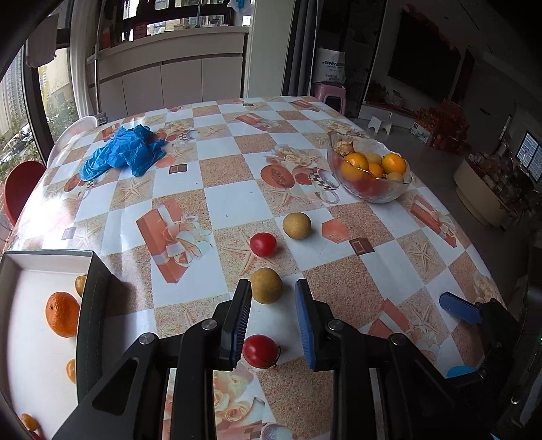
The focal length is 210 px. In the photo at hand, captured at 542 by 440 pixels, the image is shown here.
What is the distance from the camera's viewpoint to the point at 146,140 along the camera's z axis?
29.4cm

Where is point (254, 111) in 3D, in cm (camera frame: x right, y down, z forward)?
(-4.4, -27.7, 42.3)

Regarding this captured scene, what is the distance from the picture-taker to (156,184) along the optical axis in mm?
230

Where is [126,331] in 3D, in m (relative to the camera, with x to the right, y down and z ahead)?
(-0.117, 0.080, 0.122)

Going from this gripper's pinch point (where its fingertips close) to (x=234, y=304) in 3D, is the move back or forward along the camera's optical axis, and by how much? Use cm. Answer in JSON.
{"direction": "back", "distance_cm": 3.9}

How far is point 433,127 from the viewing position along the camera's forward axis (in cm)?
198.6

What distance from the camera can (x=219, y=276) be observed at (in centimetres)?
16.7

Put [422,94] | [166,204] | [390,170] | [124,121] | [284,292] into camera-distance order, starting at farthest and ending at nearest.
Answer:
[422,94] > [124,121] > [390,170] > [166,204] > [284,292]

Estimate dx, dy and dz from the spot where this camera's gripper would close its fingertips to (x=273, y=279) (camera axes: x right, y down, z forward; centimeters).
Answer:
(0.0, 0.0, 1.8)

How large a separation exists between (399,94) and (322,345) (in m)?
3.17

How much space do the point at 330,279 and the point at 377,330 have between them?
0.208 ft

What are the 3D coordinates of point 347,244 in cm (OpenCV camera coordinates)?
(7.5, 1.3, 20.3)

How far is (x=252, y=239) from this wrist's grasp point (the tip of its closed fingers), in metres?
0.06

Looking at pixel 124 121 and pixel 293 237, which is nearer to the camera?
pixel 293 237

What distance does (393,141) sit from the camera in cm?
192.4

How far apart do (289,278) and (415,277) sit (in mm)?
142

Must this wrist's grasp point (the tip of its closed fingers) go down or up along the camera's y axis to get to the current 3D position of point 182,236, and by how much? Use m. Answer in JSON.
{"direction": "up", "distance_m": 0.030}

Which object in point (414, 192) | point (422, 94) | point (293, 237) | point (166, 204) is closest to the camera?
point (293, 237)

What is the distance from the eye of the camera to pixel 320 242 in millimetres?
202

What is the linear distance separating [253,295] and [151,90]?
1.57 meters

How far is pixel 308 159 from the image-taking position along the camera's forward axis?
0.30 meters

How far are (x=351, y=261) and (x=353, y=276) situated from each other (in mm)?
17

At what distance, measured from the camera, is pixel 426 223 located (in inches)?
9.56

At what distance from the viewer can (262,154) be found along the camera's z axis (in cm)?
29.5

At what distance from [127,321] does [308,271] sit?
0.531 feet

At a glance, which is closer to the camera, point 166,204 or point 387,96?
point 166,204

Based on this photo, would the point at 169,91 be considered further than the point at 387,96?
No
